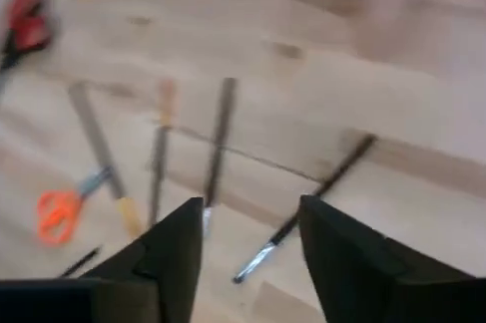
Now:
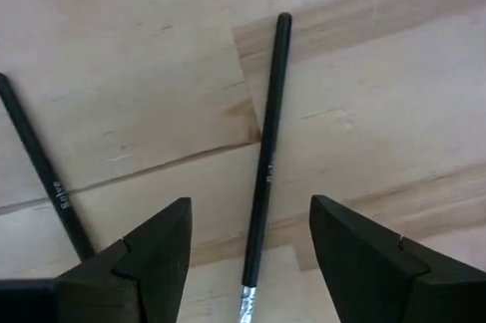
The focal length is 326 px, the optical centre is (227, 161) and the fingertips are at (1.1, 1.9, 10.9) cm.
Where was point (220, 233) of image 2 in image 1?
[273, 209]
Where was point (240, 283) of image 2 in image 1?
[267, 241]
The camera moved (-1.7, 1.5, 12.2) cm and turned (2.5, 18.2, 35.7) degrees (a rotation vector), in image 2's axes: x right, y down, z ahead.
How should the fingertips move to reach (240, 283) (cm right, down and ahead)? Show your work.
Same point in image 1: (267, 241)
Lens distortion: small
Corrected for the turn = (267, 241) rotated by (-2.5, -18.2, -35.7) degrees = (213, 247)
Shift in y = 247 - 283 = -36 px
Pixels from centre = 247 - 161 = 86 px
Depth = (focal length * move down - pixels from centre * move ahead) / shift = (326 * 1.5 - 86 * 12.2) / (-36) = (489 - 1049.2) / (-36) = -560.2 / (-36) = 15.6 cm
Right of the camera = (x - centre x) * depth / focal length = (240 - 227) * 15.6 / 326 = 0.6 cm
Down from the camera = (y - centre y) * depth / focal length = (283 - 161) * 15.6 / 326 = 5.8 cm
Offset = (right, down, depth) - fingertips = (0.6, 5.8, 15.6) - (1.1, 1.9, 10.9) = (-0.5, 3.9, 4.7) cm
Between the fingers? no
